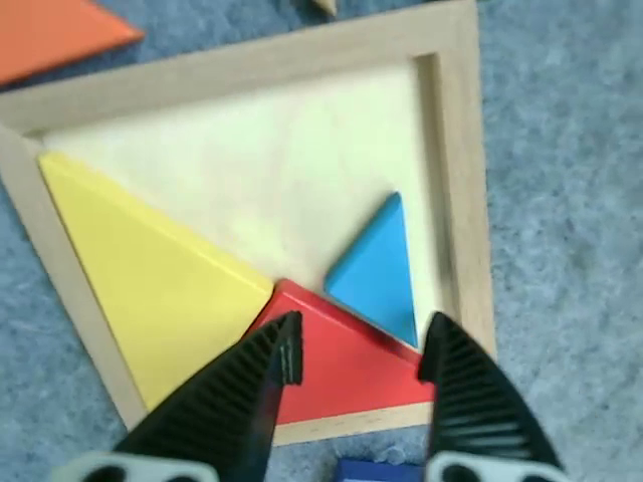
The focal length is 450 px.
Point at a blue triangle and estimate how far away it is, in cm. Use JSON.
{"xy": [378, 272], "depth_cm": 12.7}
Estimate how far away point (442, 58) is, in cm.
10.5
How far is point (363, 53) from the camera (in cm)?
10.5
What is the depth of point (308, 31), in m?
0.104
